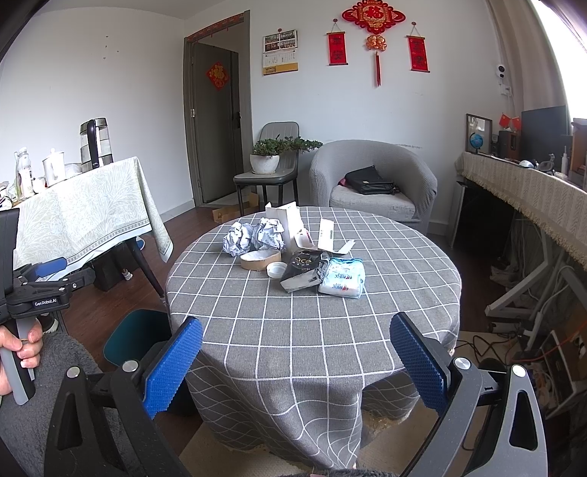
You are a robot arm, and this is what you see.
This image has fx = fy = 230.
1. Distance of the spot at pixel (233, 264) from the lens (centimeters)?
37
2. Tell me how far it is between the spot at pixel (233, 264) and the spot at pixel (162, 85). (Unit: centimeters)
242
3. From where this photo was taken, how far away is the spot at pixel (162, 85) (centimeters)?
171
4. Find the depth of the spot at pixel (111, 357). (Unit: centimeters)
44
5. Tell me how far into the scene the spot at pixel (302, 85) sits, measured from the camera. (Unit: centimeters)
158
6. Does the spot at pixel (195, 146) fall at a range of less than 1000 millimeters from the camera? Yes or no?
no
